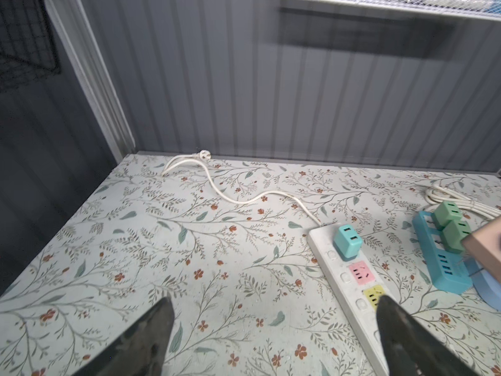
In this photo, which edge of the teal plug seen at (348, 242) faces toward the pink plug seen at (494, 251): right or left?
Right

Seen from the camera, would moving rightward make the gripper's sideways miss of the teal plug seen at (348, 242) worse?
No

Cropping away the half of the image with the blue power strip seen at (436, 257), which half would be kept, right or left?
Left

Which way should the blue power strip seen at (436, 257) slide to get closer to the centre of the photo, right or left?
Left

